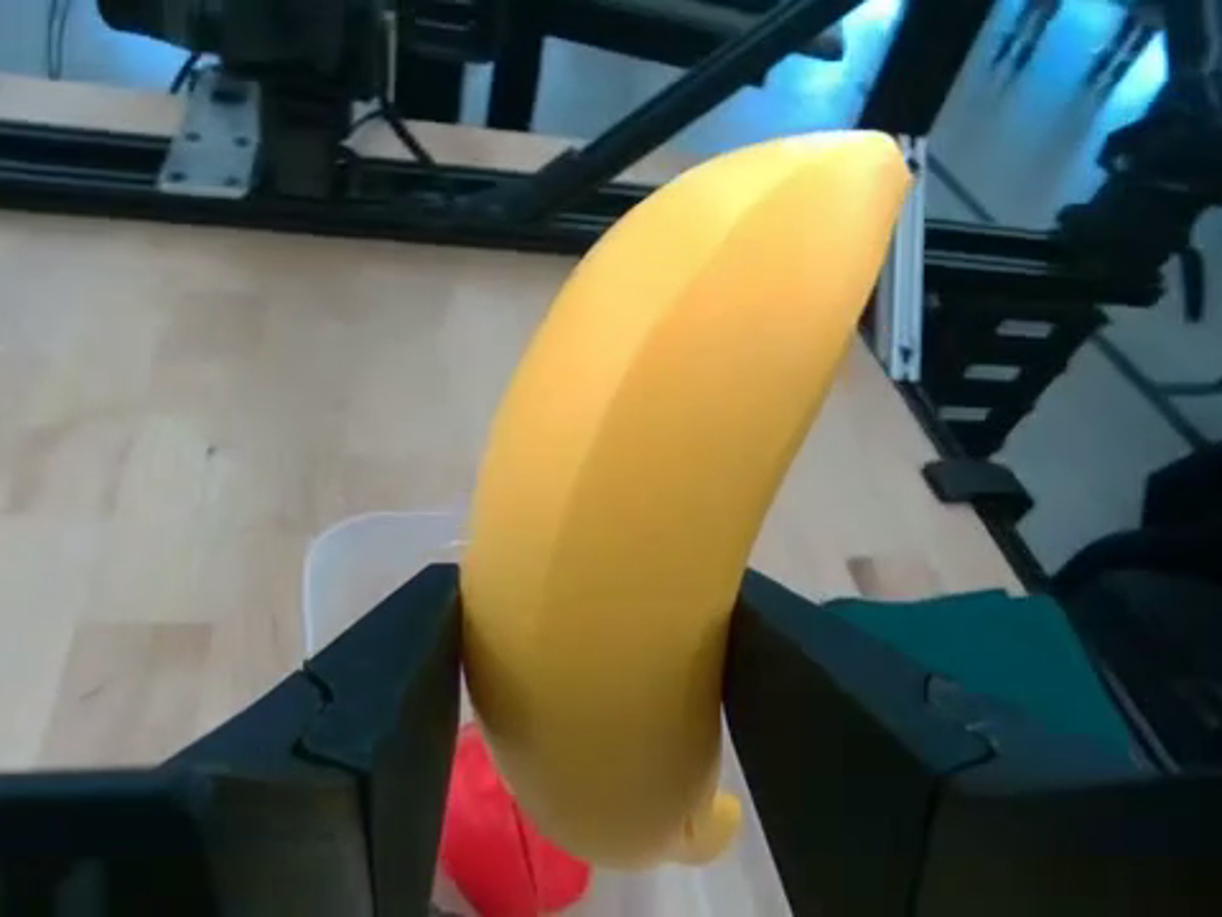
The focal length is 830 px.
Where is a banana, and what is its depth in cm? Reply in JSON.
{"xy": [668, 485], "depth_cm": 8.7}
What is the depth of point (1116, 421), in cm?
197.5
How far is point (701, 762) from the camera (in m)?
0.106
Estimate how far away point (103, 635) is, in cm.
30.1
